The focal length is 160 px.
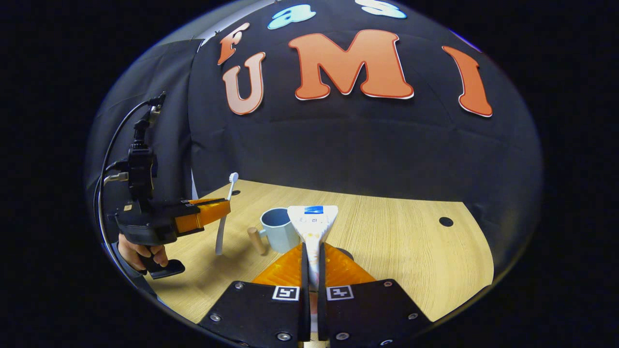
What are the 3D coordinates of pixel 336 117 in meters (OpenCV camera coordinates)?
(0.077, -0.209, 0.434)

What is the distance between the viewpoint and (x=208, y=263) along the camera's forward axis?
0.861 ft

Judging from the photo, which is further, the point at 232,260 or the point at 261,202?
the point at 261,202

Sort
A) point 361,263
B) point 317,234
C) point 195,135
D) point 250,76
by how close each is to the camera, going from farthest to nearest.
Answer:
point 195,135 > point 250,76 > point 361,263 > point 317,234

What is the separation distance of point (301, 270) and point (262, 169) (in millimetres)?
656

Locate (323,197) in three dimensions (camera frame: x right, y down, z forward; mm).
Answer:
(44, 83, 566)

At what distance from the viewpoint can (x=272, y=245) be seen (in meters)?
0.314

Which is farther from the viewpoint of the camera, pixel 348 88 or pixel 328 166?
pixel 328 166

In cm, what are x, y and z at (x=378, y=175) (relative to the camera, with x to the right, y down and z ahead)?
(22.3, -1.1, 48.2)

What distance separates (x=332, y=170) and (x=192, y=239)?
54.6 cm

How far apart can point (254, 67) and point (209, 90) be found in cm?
35.3

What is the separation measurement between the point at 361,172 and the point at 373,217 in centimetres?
17.4

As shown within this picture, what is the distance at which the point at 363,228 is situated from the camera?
0.379m

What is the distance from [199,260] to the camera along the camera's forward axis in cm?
26.1

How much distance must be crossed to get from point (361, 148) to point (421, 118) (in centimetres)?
22.0

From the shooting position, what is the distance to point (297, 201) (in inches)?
21.75

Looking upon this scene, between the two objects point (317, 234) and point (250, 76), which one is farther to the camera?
point (250, 76)

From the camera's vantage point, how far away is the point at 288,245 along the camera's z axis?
306mm

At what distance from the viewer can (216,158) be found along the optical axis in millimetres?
735

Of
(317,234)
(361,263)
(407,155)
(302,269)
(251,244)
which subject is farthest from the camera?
(407,155)

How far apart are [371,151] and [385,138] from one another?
64 mm

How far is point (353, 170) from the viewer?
51.2 centimetres

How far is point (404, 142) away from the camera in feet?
1.261
